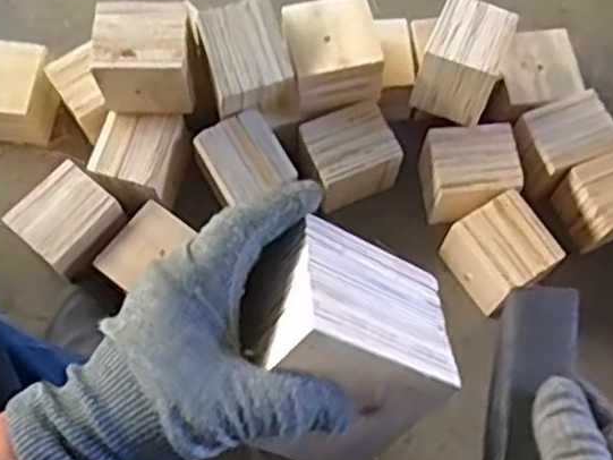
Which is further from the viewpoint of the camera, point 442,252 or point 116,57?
point 442,252

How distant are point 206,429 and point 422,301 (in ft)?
0.44

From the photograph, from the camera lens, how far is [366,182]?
0.86 metres

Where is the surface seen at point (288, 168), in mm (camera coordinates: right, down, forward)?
(-19, -67, 845)

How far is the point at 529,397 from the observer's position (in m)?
0.38

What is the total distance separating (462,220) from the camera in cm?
81.2

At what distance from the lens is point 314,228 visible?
396 mm

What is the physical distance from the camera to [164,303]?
35.5 cm

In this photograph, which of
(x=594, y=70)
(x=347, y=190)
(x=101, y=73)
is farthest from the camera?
(x=594, y=70)

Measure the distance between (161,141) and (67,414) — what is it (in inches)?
20.69

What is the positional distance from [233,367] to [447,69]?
0.53 m

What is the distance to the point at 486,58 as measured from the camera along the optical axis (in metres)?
0.78

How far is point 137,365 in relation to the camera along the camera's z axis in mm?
351

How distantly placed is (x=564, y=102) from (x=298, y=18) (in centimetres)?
31.2

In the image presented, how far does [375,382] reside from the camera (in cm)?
37.1

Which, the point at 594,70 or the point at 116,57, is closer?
the point at 116,57

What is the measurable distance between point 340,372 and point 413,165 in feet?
1.97

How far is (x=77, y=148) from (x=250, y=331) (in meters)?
0.64

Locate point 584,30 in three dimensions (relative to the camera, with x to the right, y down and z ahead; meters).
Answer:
(0.365, -0.263, 1.012)

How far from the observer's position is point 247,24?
78.7cm

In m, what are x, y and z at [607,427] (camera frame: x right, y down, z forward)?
(0.155, 0.102, 0.398)

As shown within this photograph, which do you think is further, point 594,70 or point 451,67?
point 594,70

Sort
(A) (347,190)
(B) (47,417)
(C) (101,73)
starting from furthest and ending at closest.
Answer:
1. (A) (347,190)
2. (C) (101,73)
3. (B) (47,417)
